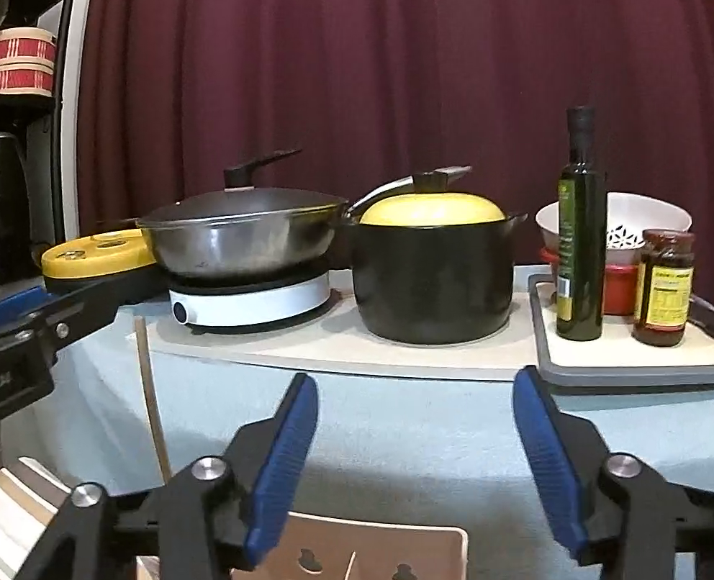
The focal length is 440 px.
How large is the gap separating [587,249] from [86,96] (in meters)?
1.251

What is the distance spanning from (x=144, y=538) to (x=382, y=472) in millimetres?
352

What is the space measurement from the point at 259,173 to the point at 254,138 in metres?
0.089

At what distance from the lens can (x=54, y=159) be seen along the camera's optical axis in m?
0.894

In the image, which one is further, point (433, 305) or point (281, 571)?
point (433, 305)

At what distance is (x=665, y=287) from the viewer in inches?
15.54

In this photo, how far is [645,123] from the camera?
26.23 inches

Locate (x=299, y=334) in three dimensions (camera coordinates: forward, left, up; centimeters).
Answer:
(59.5, 7.8, -6.1)

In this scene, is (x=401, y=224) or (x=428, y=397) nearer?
(x=428, y=397)

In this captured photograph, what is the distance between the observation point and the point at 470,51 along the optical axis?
2.456 feet

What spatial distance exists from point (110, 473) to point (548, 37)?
1.089m

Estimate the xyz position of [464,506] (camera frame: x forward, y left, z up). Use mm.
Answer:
(365, -94, -202)

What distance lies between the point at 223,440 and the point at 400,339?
0.820 feet

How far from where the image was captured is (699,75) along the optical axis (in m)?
0.582

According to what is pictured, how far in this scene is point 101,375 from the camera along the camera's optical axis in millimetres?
544

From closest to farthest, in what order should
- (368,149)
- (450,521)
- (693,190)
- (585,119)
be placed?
(450,521) → (585,119) → (693,190) → (368,149)

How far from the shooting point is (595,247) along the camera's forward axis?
43.5cm

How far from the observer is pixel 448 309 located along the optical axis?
1.705 feet

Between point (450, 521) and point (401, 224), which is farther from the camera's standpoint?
point (401, 224)

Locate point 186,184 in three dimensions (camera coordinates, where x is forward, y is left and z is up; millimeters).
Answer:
(1061, 450, 266)

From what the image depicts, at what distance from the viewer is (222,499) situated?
0.082 metres

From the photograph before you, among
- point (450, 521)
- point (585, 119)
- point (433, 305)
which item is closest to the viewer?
point (450, 521)
